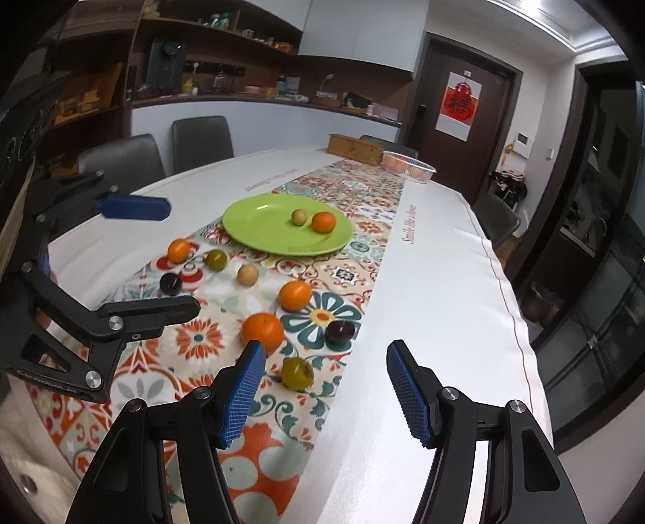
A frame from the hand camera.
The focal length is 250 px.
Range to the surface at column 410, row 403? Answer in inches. The depth is 3.3 inches.
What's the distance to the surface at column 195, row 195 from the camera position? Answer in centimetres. Maybe 47.7 centimetres.
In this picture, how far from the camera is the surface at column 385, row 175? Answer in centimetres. 94.6 centimetres from the camera.
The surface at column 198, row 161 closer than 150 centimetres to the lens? Yes
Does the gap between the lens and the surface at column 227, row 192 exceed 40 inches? No
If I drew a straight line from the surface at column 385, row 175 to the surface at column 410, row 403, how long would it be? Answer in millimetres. About 1004 millimetres, straight-line.
